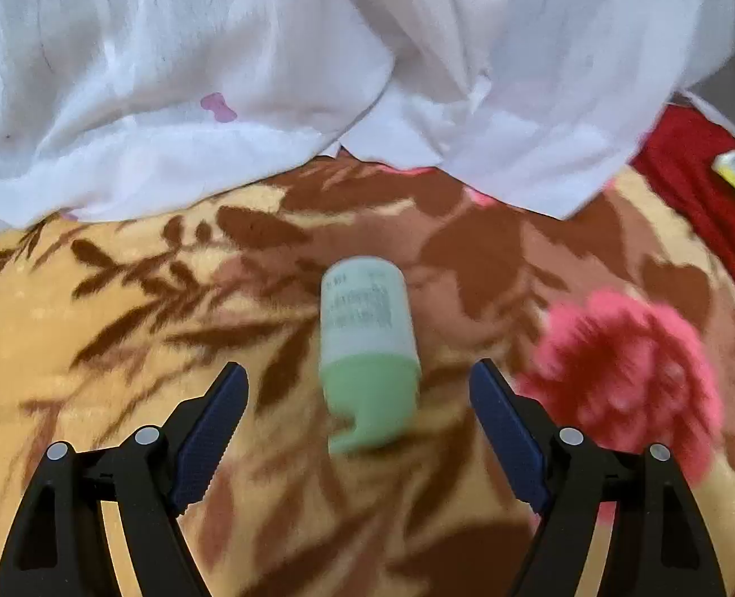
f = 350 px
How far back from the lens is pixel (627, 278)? 22.4cm.
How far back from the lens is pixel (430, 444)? 15.9cm.
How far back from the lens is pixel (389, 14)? 19.2cm.
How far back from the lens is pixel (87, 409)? 15.4cm.
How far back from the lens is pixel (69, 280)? 20.8cm.
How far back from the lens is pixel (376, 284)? 17.0cm.
